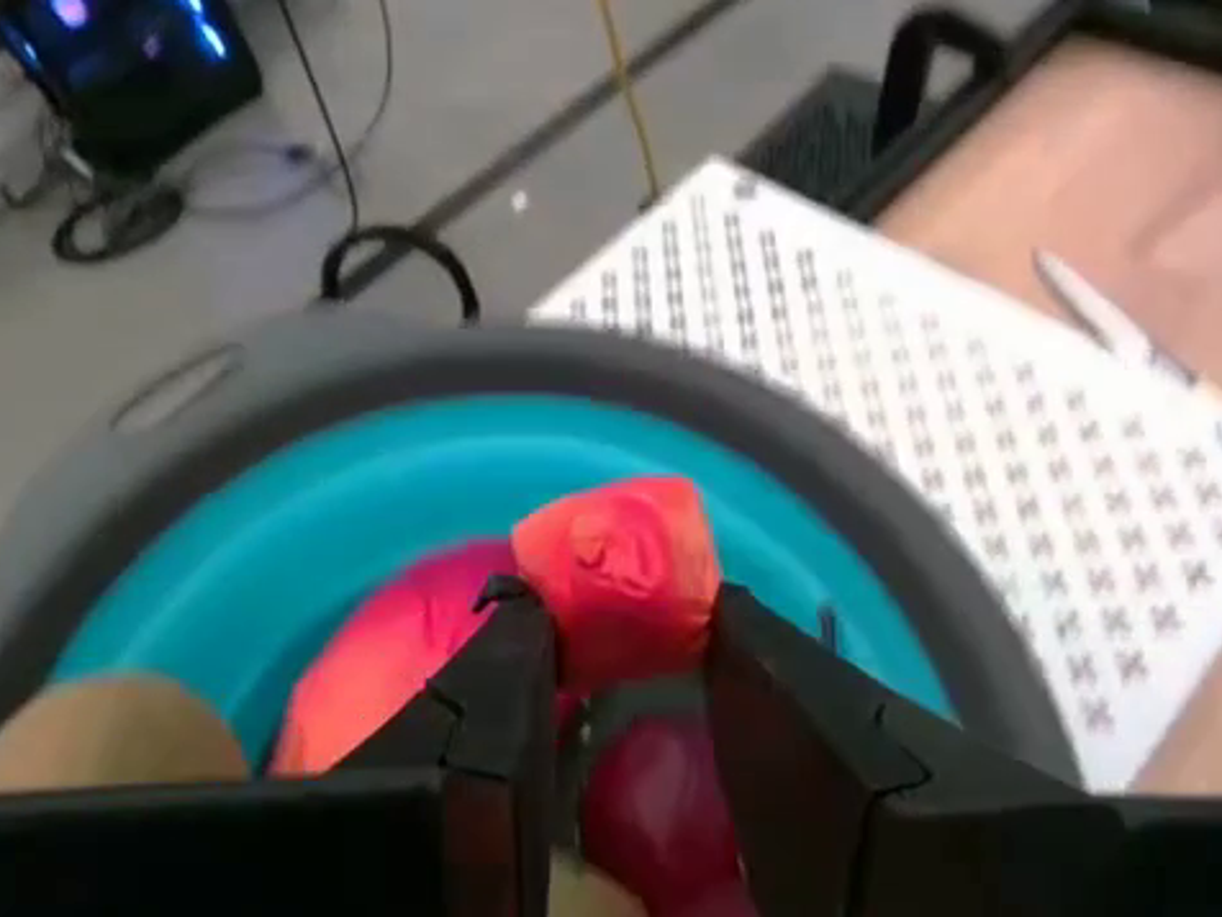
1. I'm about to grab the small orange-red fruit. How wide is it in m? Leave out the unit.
0.022
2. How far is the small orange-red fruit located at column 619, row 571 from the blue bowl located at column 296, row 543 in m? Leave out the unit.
0.125
